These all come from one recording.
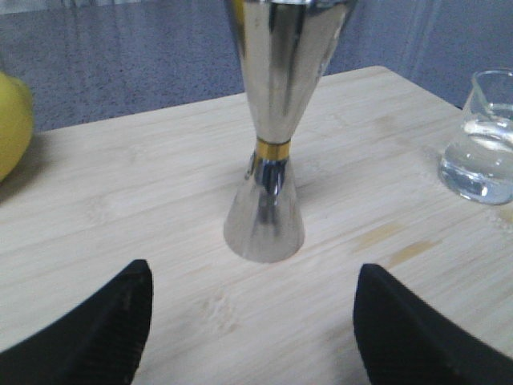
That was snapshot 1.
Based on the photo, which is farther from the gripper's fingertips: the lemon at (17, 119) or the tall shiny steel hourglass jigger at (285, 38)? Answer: the lemon
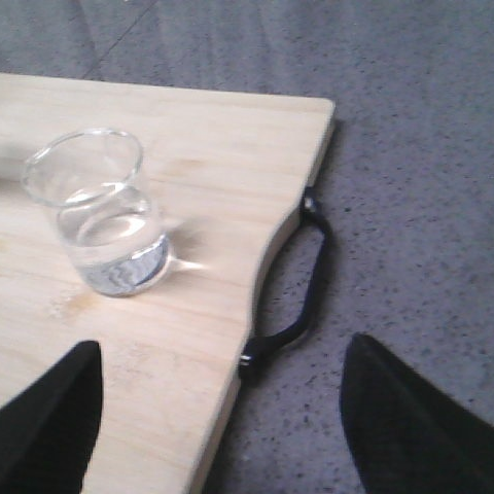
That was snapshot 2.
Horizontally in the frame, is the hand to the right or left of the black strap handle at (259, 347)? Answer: left
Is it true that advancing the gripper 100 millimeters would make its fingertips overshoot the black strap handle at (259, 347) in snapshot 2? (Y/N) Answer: Y
